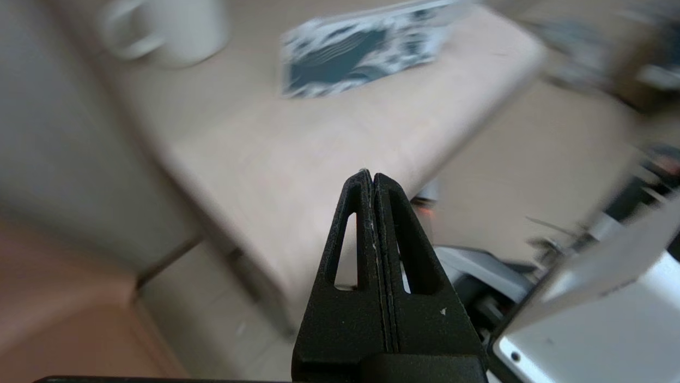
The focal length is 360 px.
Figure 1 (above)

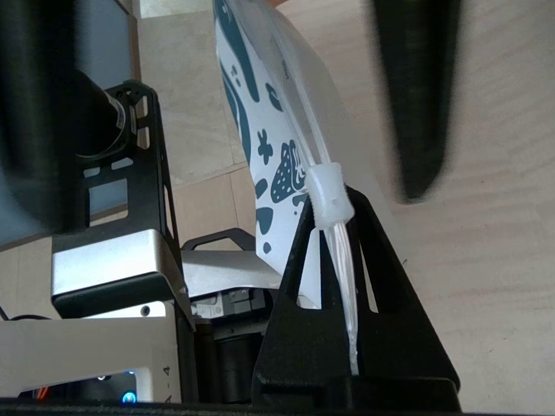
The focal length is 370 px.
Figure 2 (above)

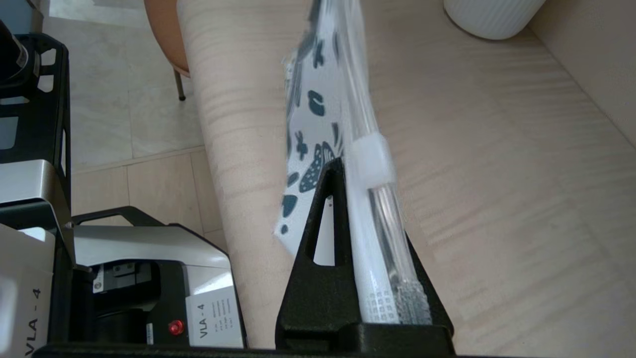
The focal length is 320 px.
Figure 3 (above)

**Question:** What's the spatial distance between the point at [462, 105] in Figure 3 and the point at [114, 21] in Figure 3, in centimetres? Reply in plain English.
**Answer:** Around 165 centimetres.

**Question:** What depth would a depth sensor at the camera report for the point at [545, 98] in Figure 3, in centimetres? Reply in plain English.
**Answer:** The camera is 31 centimetres from the point at [545, 98] in Figure 3.

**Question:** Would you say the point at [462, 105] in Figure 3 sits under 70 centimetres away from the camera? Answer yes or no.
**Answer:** Yes.

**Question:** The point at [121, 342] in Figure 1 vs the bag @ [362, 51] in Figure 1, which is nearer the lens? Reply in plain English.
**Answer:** That's the bag @ [362, 51] in Figure 1.

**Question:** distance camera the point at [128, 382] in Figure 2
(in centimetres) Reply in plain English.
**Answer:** Depth: 43 centimetres.

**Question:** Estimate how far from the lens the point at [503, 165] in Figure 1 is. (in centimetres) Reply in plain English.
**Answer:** 132 centimetres or so.

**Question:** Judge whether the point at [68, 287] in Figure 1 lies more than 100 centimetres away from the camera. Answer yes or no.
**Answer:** No.

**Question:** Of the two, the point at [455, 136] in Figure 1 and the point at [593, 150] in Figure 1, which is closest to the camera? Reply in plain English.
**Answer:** The point at [455, 136] in Figure 1 is the nearer one.

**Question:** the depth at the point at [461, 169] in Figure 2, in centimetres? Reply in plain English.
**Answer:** Around 21 centimetres.

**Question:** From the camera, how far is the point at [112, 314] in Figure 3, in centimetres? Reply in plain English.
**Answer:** About 68 centimetres.

